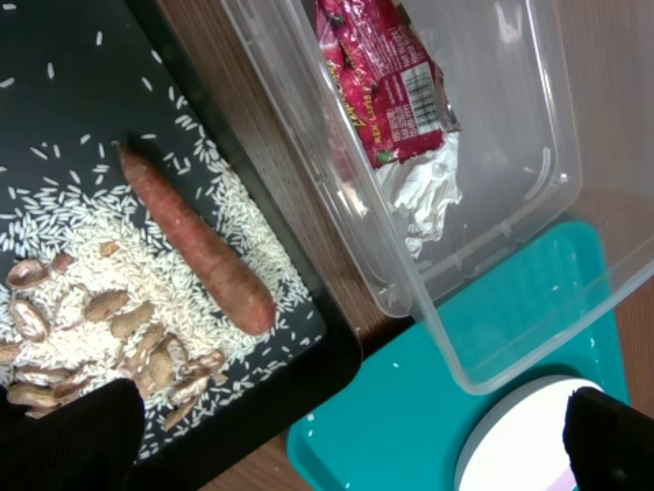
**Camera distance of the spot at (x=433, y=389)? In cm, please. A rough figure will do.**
37 centimetres

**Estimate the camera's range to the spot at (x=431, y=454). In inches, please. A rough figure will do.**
15 inches

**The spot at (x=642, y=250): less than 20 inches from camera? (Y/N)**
Y

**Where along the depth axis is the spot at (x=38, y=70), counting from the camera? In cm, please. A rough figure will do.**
21 centimetres

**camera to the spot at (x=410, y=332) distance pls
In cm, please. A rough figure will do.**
34 centimetres

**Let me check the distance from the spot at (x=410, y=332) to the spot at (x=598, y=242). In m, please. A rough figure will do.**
0.18 metres

